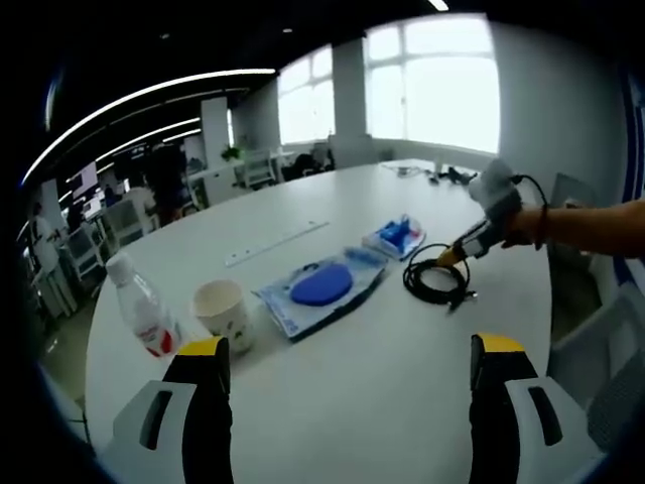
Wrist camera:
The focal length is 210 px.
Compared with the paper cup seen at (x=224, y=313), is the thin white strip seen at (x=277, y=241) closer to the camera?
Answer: no
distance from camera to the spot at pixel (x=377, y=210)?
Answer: 64.6 cm
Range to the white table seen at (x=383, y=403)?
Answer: 17.8 cm
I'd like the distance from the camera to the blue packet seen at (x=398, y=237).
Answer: 44.8 cm
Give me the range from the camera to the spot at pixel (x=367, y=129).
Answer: 256.0 cm
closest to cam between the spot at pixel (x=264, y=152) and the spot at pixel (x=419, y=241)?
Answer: the spot at pixel (x=419, y=241)
